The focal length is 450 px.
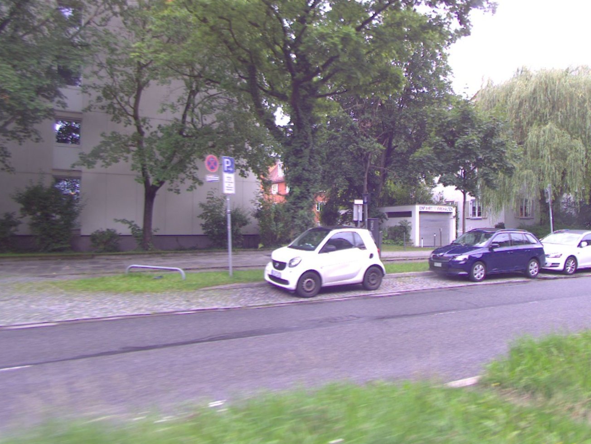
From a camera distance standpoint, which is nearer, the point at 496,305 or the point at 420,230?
the point at 496,305

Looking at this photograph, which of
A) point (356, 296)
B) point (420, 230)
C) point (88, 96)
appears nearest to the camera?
point (356, 296)

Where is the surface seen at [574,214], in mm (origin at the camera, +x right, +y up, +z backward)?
(21568, 547, -32505)

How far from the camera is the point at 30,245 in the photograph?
20.3 metres

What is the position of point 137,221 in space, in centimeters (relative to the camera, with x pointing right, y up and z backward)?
(-722, 2, -2149)

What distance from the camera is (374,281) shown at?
11.2m

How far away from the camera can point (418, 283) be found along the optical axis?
11.7 meters

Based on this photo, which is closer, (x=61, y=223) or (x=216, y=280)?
(x=216, y=280)

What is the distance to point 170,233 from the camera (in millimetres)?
22189

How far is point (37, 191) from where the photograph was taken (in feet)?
60.5

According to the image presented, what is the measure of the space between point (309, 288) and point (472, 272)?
5.33 m

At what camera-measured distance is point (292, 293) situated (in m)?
10.3

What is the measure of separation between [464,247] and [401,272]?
2039 millimetres

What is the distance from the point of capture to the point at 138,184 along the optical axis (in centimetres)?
2151

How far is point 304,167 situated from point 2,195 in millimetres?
14747

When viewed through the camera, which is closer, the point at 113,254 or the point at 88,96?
the point at 113,254

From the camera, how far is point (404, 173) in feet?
89.3

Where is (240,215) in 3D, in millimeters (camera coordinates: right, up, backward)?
(-2524, 301, -21413)

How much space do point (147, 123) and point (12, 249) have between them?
745 cm

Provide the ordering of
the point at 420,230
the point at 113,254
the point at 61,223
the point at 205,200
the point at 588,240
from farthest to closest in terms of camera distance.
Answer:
1. the point at 420,230
2. the point at 205,200
3. the point at 61,223
4. the point at 113,254
5. the point at 588,240

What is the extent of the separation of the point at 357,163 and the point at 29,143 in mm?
17275

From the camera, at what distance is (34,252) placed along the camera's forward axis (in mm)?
16793

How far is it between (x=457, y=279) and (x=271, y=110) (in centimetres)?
728
